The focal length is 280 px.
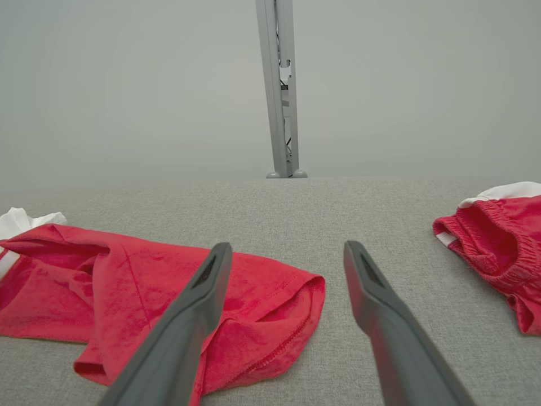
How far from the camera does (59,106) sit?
74.4 centimetres

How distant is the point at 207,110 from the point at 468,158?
0.666 m

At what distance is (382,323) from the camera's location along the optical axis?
70 mm

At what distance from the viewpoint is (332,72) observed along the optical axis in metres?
0.634

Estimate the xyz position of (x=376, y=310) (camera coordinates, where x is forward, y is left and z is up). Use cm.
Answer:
(7.5, -3.0, -3.0)

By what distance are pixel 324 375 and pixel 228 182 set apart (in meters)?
0.351

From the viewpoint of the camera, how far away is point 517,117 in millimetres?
621

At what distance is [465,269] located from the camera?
9.94 inches

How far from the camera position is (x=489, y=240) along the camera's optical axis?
241mm

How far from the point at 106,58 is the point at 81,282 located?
625mm

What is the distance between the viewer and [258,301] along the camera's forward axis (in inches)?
9.09

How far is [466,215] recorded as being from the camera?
0.890 ft

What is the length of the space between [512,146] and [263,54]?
638 mm

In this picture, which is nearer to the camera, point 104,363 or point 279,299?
point 104,363

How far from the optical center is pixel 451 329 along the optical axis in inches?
8.06

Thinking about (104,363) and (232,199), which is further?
(232,199)

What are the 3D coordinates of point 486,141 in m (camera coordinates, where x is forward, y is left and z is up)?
(0.661, -0.526, 0.151)

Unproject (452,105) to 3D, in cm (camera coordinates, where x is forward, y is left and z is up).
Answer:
(63.1, -41.5, 22.5)

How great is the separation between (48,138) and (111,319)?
0.836 metres

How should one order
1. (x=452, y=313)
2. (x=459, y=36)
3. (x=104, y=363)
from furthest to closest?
(x=459, y=36) > (x=452, y=313) > (x=104, y=363)

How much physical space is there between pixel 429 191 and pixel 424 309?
225 millimetres

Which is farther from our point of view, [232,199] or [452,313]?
[232,199]

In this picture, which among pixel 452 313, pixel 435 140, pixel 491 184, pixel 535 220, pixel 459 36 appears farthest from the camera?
pixel 435 140
